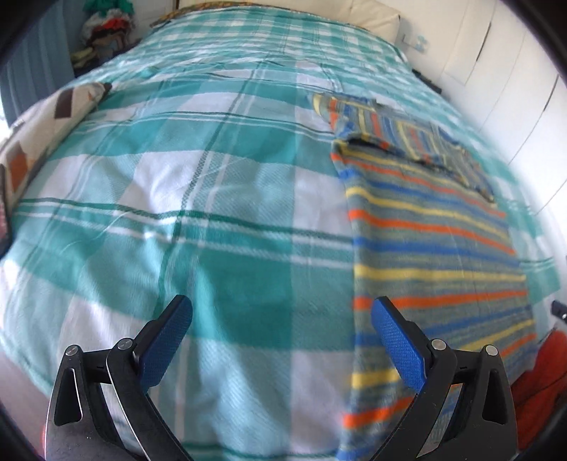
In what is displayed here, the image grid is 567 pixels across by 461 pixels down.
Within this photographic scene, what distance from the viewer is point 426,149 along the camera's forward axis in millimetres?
298

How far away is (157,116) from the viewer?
24.4 cm

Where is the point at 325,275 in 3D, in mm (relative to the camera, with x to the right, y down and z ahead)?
(32, 29, 155)

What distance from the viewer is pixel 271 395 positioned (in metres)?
0.100

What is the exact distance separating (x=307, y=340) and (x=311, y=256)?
0.062 metres

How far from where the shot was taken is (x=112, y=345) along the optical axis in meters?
0.091

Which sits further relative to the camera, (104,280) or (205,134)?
(205,134)

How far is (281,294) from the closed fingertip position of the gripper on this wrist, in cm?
1.1

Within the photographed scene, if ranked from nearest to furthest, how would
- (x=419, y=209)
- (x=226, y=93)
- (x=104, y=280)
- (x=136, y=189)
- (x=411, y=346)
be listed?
(x=411, y=346)
(x=104, y=280)
(x=136, y=189)
(x=419, y=209)
(x=226, y=93)

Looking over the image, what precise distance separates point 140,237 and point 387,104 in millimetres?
508

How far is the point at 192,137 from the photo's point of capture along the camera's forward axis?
0.220 m

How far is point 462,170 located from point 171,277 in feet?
1.574

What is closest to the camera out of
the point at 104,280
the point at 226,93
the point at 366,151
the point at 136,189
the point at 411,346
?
the point at 411,346

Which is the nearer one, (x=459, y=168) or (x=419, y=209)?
(x=419, y=209)

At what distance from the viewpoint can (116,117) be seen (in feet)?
0.825

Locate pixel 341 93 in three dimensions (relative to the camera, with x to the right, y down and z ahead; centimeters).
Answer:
(11.9, -27.7, 35.3)

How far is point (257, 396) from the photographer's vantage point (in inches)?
3.87

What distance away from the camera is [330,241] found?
0.172m

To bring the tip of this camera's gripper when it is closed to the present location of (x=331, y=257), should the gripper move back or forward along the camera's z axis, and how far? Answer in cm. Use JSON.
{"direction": "forward", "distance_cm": 3.4}

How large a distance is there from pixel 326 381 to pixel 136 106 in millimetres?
443

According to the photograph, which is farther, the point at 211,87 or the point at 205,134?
the point at 211,87

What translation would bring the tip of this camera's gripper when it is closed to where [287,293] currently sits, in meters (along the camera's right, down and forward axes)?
(0.005, 0.004, 0.012)

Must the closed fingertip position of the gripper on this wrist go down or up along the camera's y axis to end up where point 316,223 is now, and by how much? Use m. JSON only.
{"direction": "up", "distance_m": 0.044}

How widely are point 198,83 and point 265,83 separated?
126mm

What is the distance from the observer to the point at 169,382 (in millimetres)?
91

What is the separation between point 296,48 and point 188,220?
985mm

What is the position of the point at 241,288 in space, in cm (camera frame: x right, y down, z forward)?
(-2.6, 3.5, 13.9)
